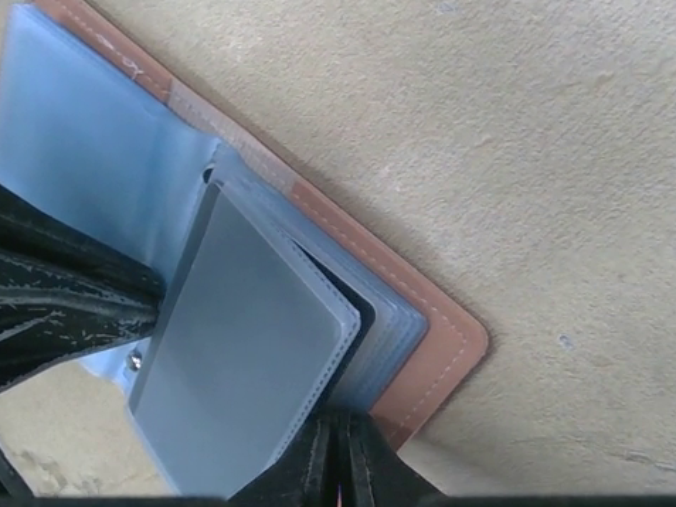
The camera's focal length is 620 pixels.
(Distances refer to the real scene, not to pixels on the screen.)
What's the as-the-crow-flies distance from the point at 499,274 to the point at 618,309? 2.5 centimeters
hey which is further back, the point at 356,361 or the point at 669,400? the point at 356,361
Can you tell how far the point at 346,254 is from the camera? 14.6 centimeters
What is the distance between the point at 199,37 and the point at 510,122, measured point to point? 8.3 centimeters
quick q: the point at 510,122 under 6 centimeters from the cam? no
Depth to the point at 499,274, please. 13.1 centimeters
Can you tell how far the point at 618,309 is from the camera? 12.0 centimeters
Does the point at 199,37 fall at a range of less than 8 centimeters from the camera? no
